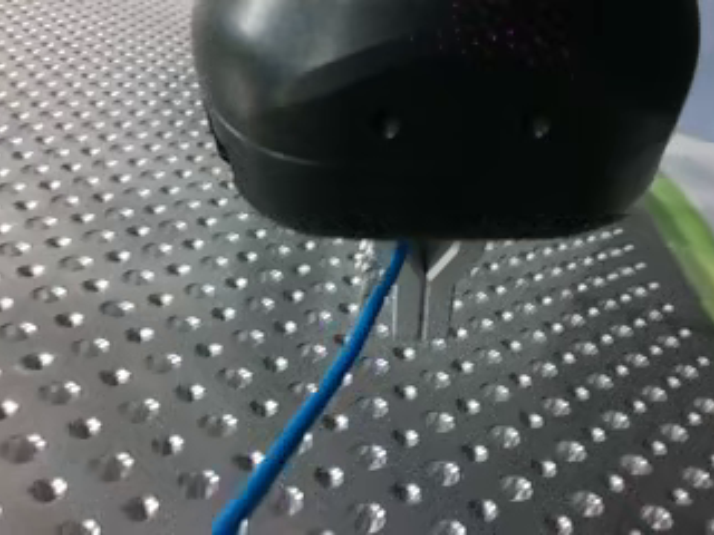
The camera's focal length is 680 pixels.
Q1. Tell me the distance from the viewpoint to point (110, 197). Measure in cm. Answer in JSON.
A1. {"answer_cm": 27.1}

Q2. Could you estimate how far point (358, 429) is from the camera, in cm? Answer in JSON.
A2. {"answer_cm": 18.5}

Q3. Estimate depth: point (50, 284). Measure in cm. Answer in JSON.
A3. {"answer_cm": 21.1}

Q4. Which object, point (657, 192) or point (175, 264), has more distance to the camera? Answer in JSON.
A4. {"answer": "point (657, 192)"}

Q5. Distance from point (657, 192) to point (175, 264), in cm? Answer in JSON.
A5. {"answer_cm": 34.5}

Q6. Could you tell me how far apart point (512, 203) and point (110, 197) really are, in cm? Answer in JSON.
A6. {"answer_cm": 21.7}

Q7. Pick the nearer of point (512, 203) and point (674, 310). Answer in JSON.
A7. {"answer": "point (512, 203)"}

